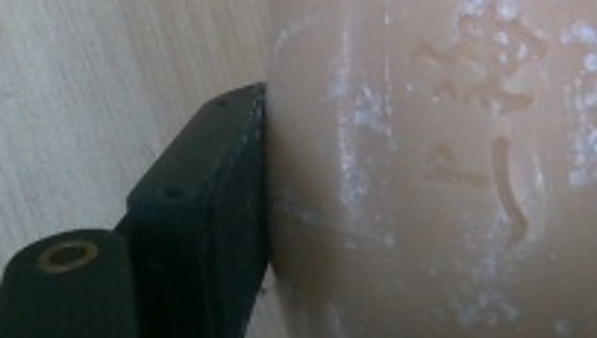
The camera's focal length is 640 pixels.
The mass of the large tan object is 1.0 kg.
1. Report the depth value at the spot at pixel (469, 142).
From the lens, the spot at pixel (469, 142) is about 7.4 cm away.
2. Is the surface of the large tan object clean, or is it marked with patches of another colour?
Its surface is marked with whitish patches.
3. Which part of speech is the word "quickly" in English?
The word "quickly" is an adverb.
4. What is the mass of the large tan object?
The mass of the large tan object is 1.0 kg.
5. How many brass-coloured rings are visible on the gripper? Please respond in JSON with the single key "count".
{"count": 1}
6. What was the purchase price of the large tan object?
The photo cannot show this.
